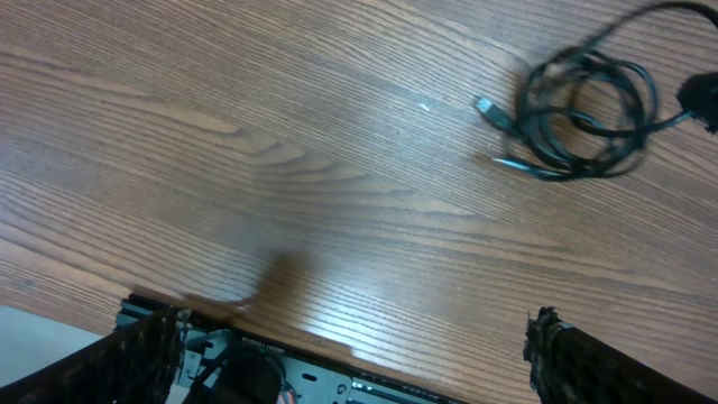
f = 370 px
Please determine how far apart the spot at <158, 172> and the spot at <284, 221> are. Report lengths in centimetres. 13.5 centimetres
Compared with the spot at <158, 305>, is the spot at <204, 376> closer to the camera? yes
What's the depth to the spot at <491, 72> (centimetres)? 35.3 centimetres
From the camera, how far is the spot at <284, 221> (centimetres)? 37.5 centimetres
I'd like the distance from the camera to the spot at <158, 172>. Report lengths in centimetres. 36.5 centimetres
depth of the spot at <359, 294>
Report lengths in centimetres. 38.9 centimetres
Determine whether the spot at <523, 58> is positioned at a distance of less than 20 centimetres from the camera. no
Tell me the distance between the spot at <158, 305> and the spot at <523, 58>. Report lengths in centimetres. 44.8 centimetres
